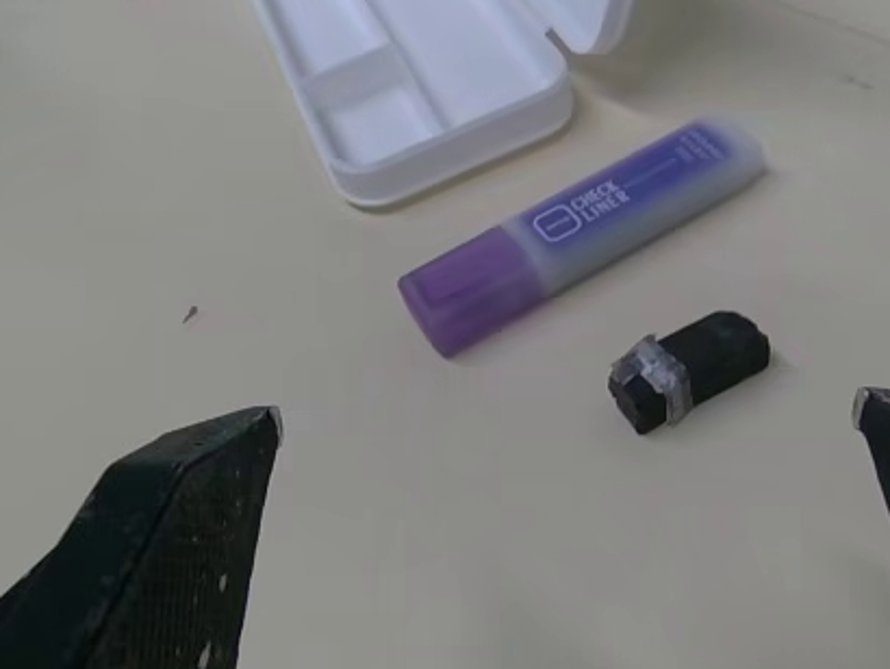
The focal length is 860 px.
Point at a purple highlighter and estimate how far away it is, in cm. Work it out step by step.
Position in the image: (493, 279)
Edges: (417, 323), (751, 137)
Size in the image = sqrt((751 - 417)^2 + (323 - 137)^2) = 382 px
True size: about 11.3 cm
Distance from the camera = focal length * true size / size in the image = 860 * 11.3 / 382 = 25.4 cm
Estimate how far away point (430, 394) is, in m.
0.23
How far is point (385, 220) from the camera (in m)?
0.28
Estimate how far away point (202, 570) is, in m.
0.08
